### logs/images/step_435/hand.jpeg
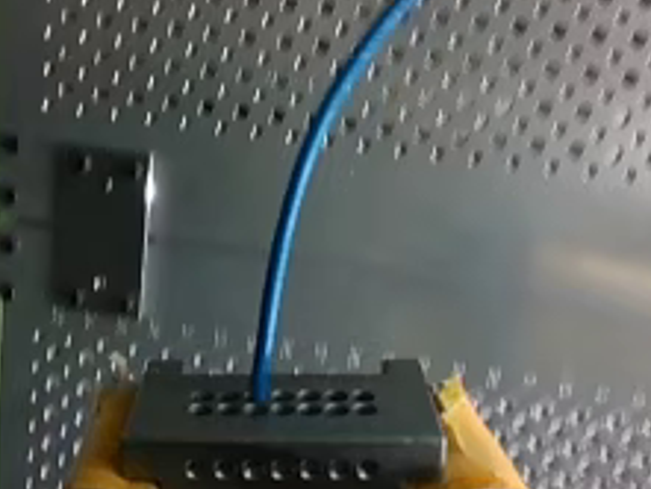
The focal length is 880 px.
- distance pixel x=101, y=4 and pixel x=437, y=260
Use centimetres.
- 23.2 cm.
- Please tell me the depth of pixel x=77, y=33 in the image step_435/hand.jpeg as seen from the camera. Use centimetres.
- 48.8 cm.
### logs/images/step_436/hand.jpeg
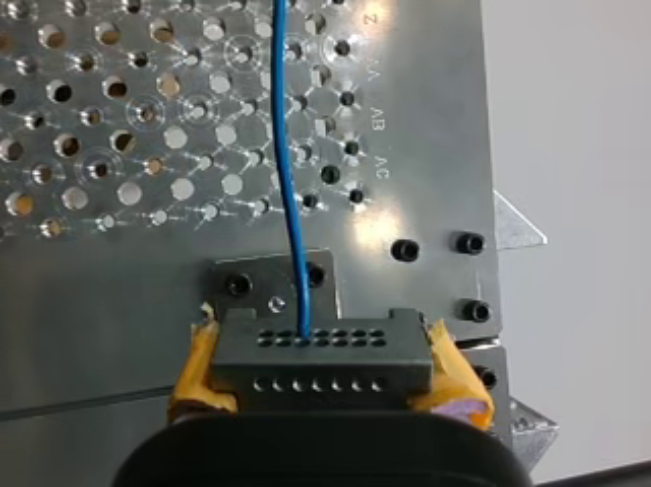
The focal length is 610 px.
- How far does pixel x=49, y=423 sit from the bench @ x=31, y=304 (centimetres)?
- 4.6 cm.
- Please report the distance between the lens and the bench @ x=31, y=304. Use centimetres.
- 23.1 cm.
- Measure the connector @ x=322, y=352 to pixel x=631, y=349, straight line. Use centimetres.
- 27.9 cm.
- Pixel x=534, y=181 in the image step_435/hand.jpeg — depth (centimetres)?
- 48.8 cm.
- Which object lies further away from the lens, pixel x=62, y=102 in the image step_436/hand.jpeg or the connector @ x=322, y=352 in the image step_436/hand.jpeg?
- Pixel x=62, y=102 in the image step_436/hand.jpeg.
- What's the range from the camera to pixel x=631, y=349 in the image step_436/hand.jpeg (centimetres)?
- 33.5 cm.
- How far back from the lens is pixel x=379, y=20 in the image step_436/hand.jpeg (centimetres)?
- 25.5 cm.
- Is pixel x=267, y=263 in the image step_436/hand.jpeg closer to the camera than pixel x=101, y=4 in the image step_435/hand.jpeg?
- Yep.
